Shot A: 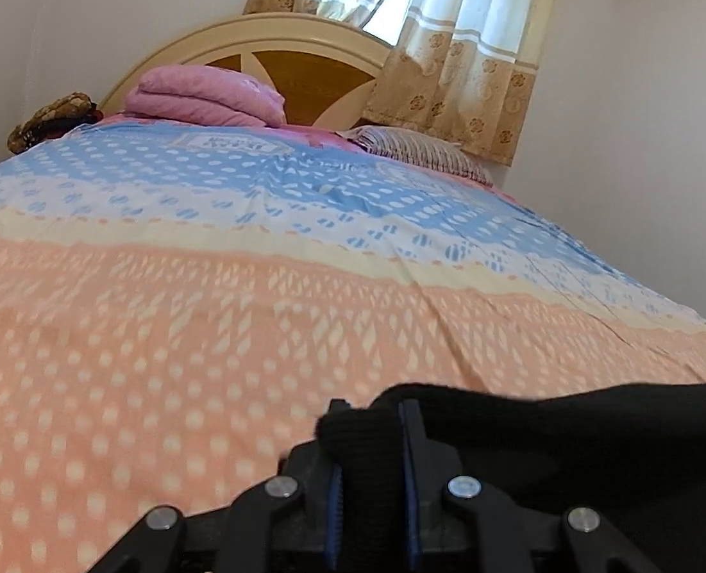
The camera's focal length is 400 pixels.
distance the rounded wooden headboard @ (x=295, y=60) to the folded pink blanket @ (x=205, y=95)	546mm
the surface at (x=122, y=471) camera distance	139mm
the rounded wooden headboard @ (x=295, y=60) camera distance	1521mm
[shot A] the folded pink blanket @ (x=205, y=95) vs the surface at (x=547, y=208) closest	The folded pink blanket @ (x=205, y=95)
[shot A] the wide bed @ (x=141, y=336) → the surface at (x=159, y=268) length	97mm
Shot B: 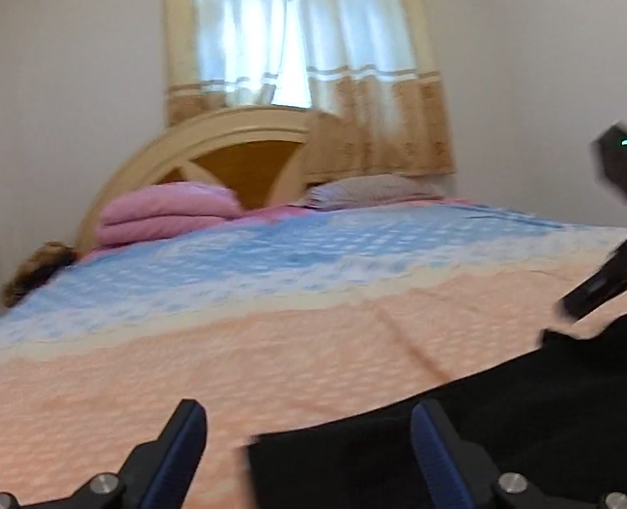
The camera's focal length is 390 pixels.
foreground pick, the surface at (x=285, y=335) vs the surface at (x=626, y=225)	The surface at (x=285, y=335)
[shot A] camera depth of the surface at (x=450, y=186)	1196mm
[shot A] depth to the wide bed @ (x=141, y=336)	229mm
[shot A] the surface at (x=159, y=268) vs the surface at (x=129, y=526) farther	The surface at (x=159, y=268)
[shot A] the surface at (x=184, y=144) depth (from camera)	826mm
